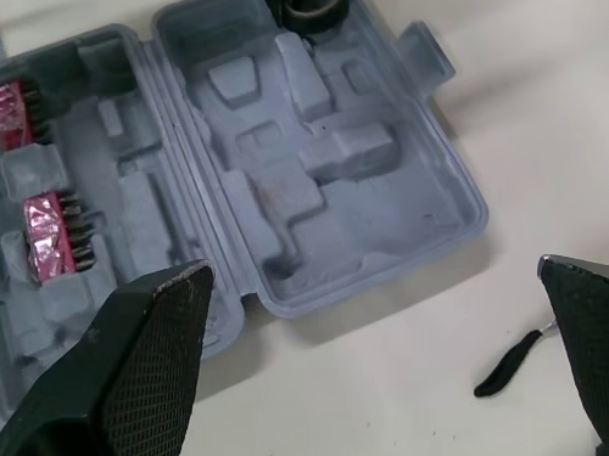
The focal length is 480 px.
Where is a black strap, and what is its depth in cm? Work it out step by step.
Position in the image: (513, 359)
Edges: (482, 396), (539, 331)
Span in the image = √((539 − 482)² + (396 − 331)²) = 86 px
Actual span ≈ 4.2 cm
Distance = focal length × actual span ÷ span in the image = 480 × 4.2 ÷ 86 = 23.4 cm
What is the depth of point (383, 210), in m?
0.251
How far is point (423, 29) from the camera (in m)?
0.256
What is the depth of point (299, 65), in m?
0.274
